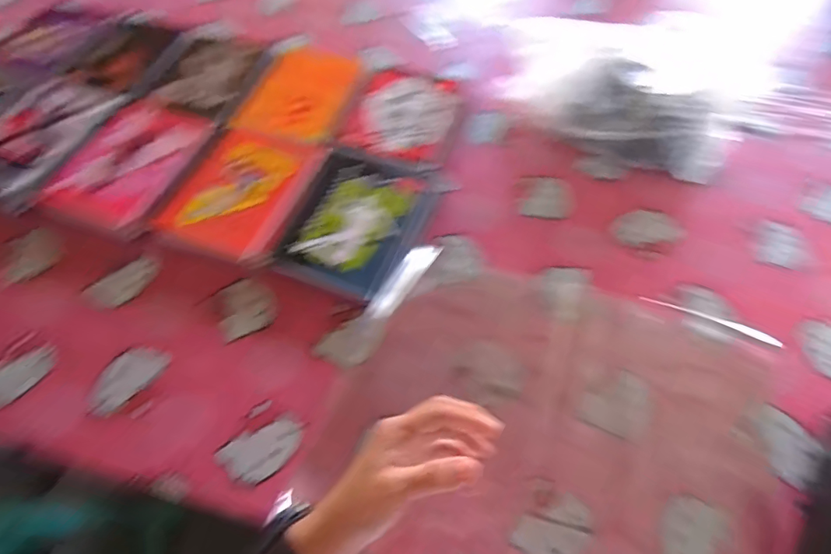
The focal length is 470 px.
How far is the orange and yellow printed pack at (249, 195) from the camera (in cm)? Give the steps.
Opposite edges: (150, 227), (326, 151)
Actual span ≈ 27.0 cm
Span in the image = sqrt((326 - 150)^2 + (227 - 151)^2) = 192 px
Depth = focal length * actual span / span in the image = 470 * 27.0 / 192 = 66.1 cm
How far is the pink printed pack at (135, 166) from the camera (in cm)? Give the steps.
Opposite edges: (36, 204), (214, 124)
Actual span ≈ 29.2 cm
Span in the image = sqrt((214 - 36)^2 + (204 - 124)^2) = 195 px
Depth = focal length * actual span / span in the image = 470 * 29.2 / 195 = 70.4 cm
